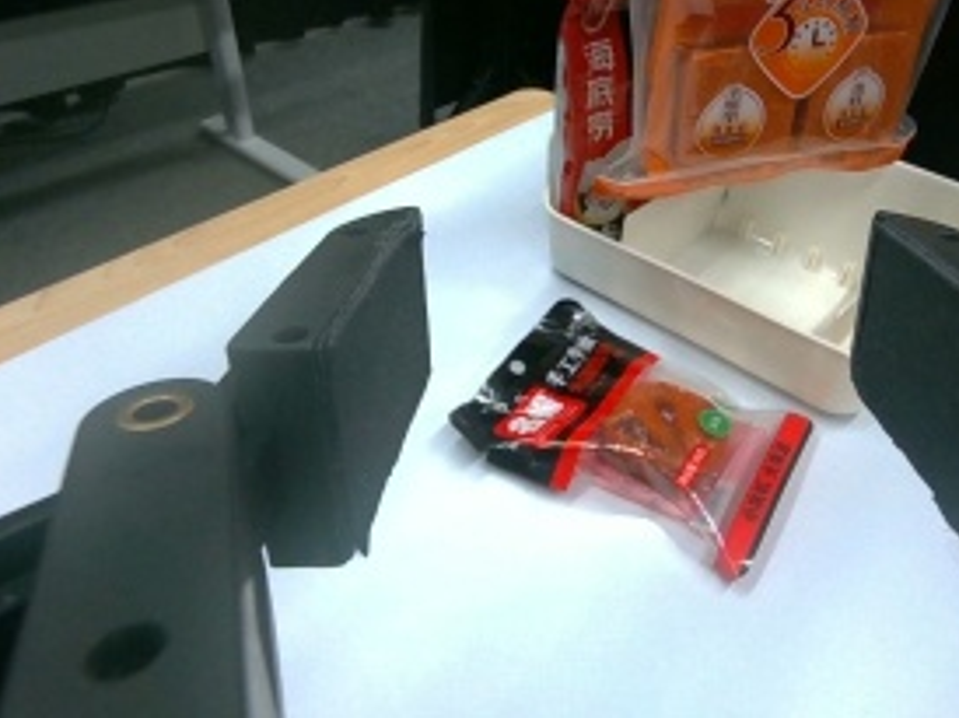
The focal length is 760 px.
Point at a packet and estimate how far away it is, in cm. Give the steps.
Pixel: (586, 411)
Endpoints: (502, 367), (775, 503)
Span in pixels = √((775 - 502)² + (503 - 367)²) = 305 px
Actual span ≈ 15.2 cm
Depth = focal length · actual span / span in pixels = 760 · 15.2 / 305 = 37.9 cm
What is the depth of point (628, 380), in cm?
39.7
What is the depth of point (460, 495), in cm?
34.9
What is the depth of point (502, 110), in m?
0.702
